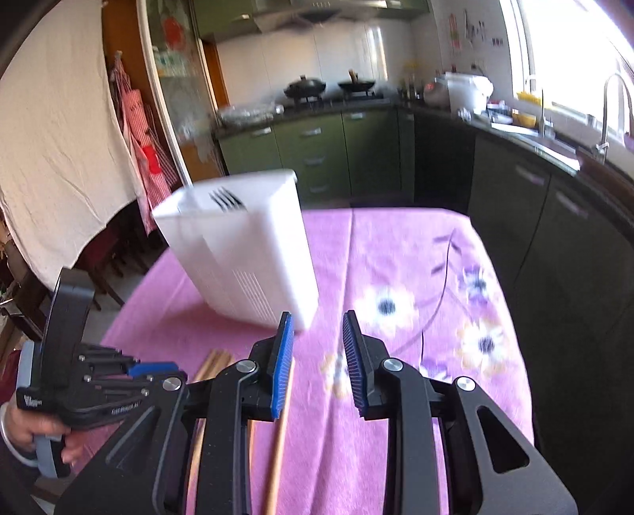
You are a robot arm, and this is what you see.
What is the distance between the camera and the surface at (469,338)?
[1] 8 inches
[2] 35 inches
[3] 13 inches
[4] 22 inches
-> 1
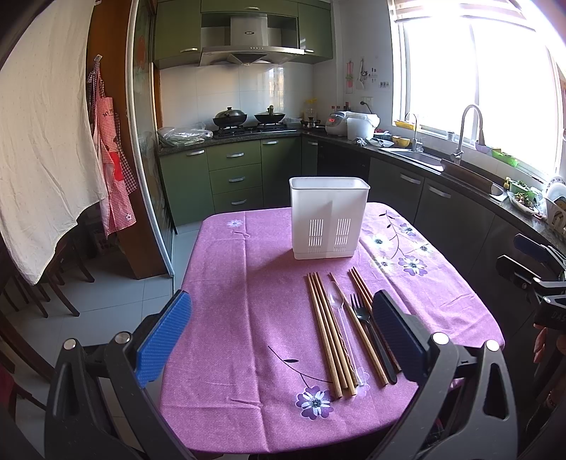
What is the distance between the camera and the surface at (168,186)?
[1] 33 inches
[2] 92 inches
[3] 46 inches
[4] 65 inches
-> 4
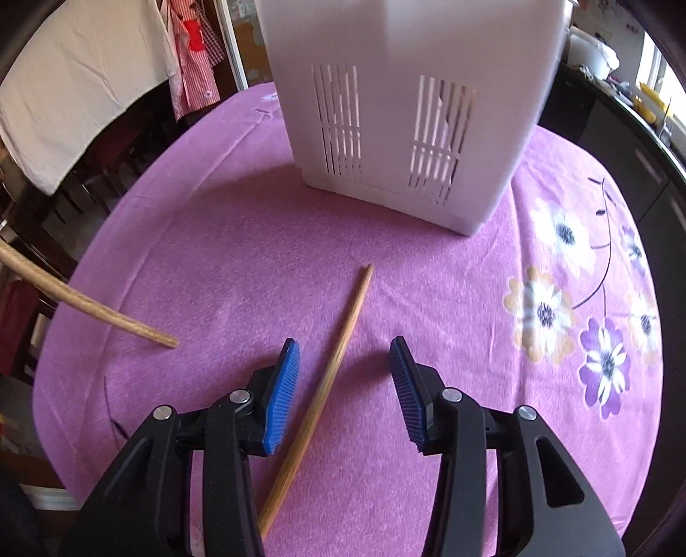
What is the distance between the camera and the surface at (472,379)?
[1] 5 inches
[2] 2 inches
-> 1
